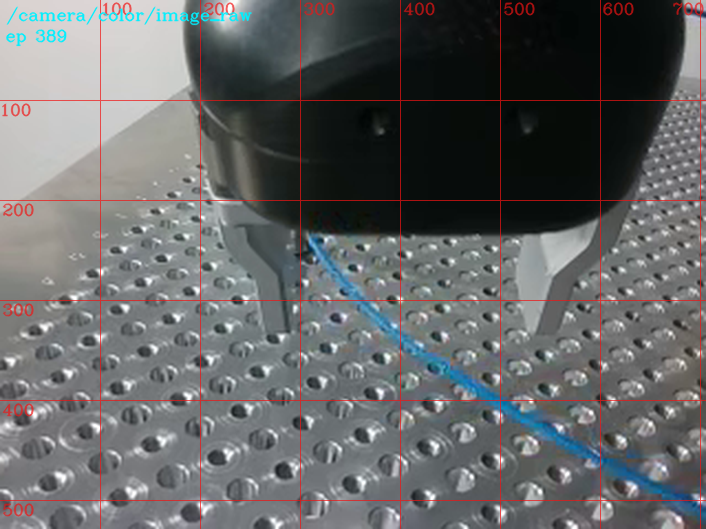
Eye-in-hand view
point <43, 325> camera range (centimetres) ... 24.0
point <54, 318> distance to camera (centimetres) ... 24.3
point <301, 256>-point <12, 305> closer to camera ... point <12, 305>
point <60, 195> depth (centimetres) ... 32.8
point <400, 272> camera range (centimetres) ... 29.6
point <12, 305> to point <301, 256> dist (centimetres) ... 11.5
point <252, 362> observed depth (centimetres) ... 23.3
